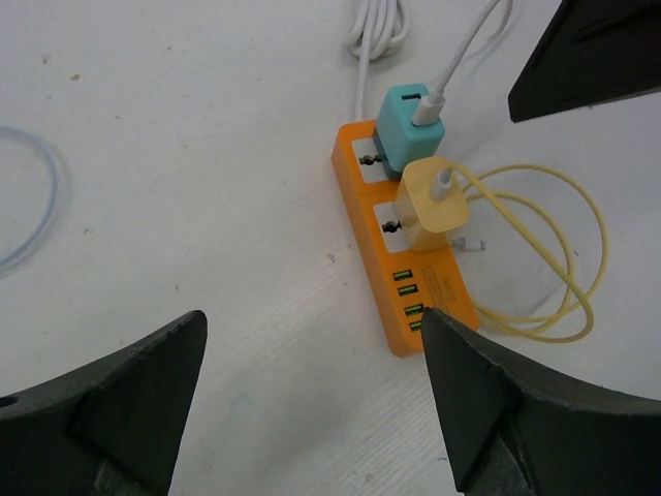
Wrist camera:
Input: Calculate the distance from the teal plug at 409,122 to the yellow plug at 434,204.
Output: 5.1 centimeters
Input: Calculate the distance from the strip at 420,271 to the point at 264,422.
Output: 12.8 centimeters
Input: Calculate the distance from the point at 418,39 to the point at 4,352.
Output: 38.0 centimeters
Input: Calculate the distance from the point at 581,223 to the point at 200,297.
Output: 28.6 centimeters
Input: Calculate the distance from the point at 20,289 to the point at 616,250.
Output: 41.1 centimeters
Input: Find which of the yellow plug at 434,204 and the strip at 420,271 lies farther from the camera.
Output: The strip
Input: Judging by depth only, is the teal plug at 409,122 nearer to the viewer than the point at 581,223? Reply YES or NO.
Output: YES
